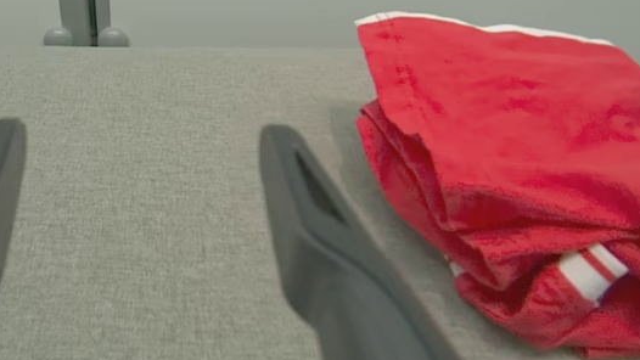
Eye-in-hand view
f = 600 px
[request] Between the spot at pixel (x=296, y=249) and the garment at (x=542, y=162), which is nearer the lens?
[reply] the spot at pixel (x=296, y=249)
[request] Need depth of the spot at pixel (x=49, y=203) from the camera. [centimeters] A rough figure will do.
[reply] 28 centimeters
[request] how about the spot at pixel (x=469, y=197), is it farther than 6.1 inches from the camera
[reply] yep
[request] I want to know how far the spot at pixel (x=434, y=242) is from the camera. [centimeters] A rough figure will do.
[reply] 28 centimeters
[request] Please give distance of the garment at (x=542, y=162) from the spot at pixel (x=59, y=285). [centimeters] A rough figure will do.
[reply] 20 centimeters
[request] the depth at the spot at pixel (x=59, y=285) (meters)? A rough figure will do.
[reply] 0.24 meters
